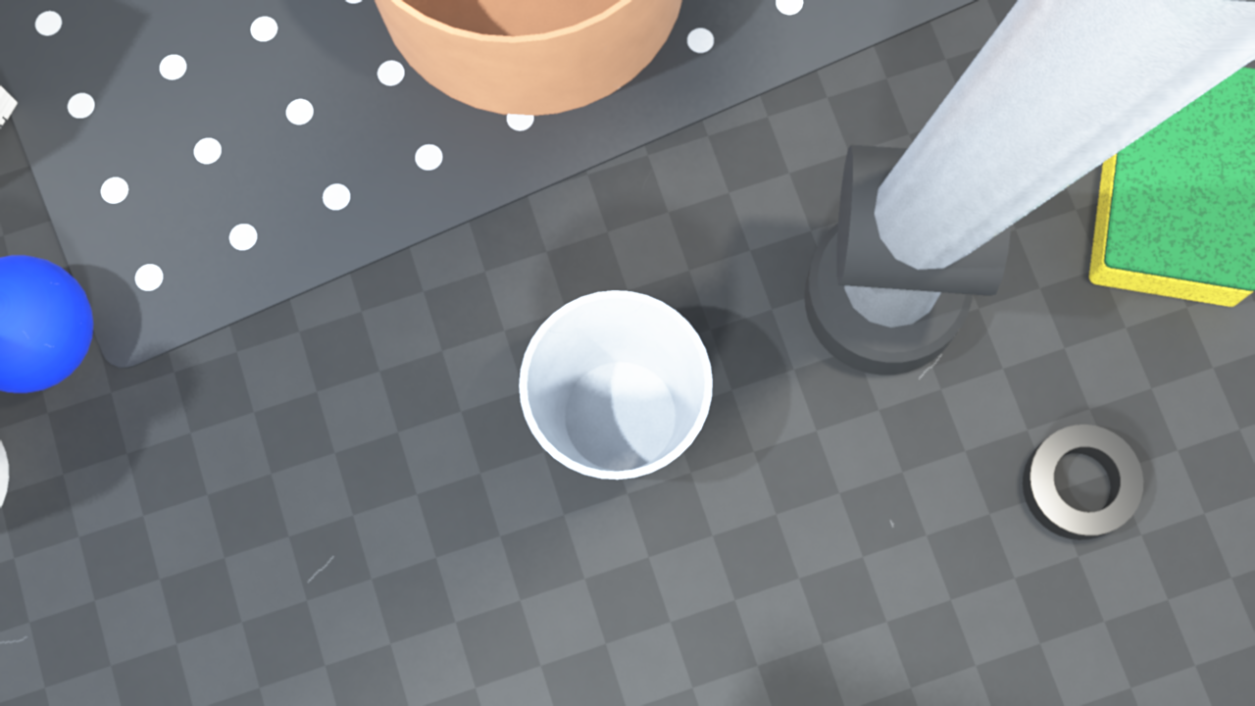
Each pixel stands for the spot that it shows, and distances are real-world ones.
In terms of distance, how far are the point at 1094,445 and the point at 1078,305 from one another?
77 millimetres

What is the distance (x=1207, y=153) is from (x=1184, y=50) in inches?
20.58

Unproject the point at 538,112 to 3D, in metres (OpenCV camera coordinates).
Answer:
(-0.046, -0.125, 0.837)

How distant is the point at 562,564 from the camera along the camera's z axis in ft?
2.583

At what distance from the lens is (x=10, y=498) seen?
0.801m

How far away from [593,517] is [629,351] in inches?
3.27

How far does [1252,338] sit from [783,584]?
26.6cm

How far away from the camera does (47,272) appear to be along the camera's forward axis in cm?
77.1

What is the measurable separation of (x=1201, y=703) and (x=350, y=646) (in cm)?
40.6

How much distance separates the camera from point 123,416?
0.810 metres

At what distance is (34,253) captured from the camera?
0.832m

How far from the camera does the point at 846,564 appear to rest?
0.784 metres

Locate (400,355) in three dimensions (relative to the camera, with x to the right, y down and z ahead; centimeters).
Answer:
(-11.4, 0.1, 81.4)

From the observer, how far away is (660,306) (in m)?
0.737

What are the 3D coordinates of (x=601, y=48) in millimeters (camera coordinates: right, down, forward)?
(-13, -147, 781)

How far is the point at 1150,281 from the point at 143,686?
0.528 meters

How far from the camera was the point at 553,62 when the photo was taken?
0.775 m

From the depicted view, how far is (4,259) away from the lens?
0.772 metres
